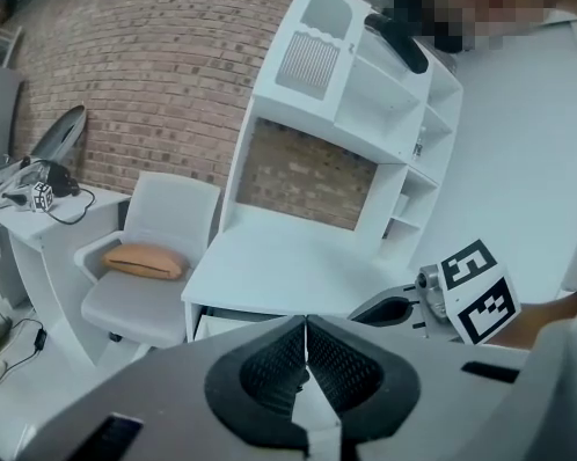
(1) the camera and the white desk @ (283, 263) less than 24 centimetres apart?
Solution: no
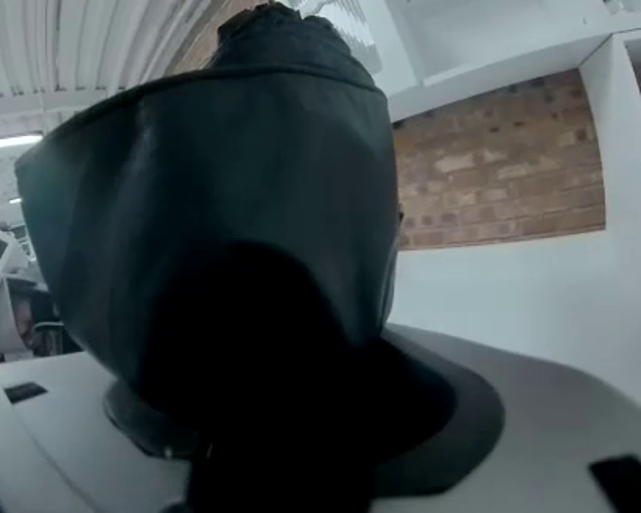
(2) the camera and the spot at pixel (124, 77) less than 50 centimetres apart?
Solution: no
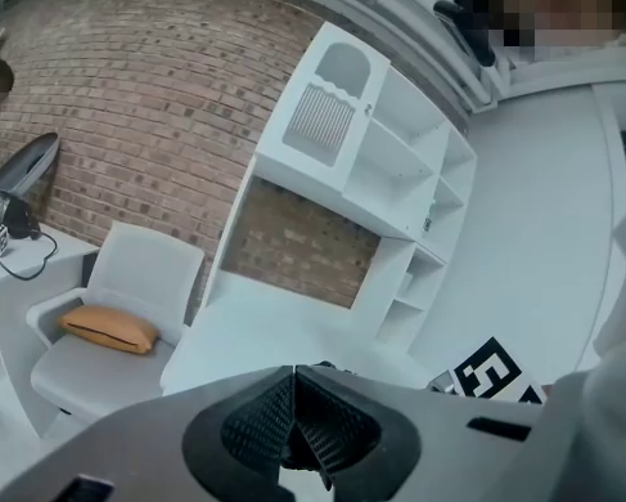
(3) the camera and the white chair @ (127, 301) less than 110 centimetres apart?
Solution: yes
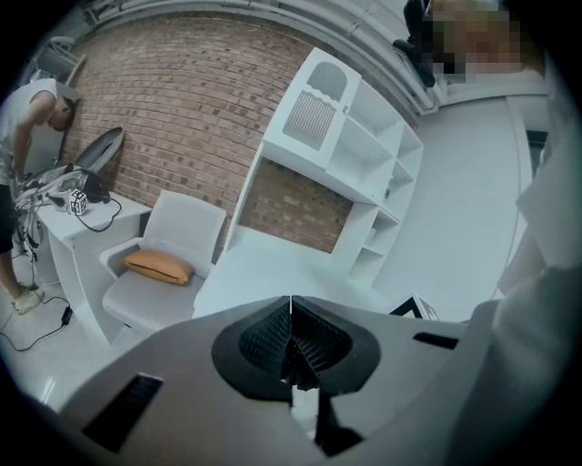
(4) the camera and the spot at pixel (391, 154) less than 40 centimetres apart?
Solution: no
